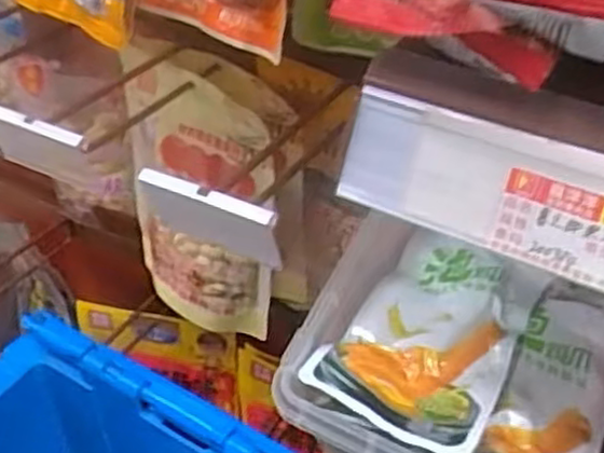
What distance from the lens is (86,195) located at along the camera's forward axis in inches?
30.25

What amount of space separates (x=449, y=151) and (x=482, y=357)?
0.15 meters

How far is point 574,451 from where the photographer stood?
1.264 ft

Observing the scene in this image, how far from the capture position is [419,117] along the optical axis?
27.8 cm

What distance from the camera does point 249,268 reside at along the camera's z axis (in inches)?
25.25

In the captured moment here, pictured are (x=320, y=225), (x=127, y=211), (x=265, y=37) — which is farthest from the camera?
(x=127, y=211)

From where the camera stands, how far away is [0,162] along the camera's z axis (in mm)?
882

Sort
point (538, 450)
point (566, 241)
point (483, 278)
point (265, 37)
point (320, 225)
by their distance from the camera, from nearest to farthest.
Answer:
1. point (566, 241)
2. point (538, 450)
3. point (483, 278)
4. point (265, 37)
5. point (320, 225)

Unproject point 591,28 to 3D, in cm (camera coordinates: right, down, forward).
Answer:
(9.0, -6.1, 24.5)

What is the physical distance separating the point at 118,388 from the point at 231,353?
39.9cm

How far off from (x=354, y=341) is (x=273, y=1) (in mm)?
218

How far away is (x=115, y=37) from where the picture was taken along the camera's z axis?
0.54m

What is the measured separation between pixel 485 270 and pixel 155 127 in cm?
30.9

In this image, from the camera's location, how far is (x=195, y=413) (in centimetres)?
37.6

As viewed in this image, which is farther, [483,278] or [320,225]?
[320,225]

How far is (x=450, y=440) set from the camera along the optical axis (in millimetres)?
356

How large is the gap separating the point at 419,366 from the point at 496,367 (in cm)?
3.8

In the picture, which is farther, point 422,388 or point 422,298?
point 422,298

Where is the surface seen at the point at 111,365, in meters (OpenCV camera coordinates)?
(-0.096, 0.070, 0.394)

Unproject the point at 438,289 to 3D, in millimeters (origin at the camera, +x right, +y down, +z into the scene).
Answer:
(75, 35, 433)

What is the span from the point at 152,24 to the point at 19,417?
295mm

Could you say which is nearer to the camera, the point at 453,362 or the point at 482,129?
the point at 482,129

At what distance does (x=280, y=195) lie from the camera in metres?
0.68
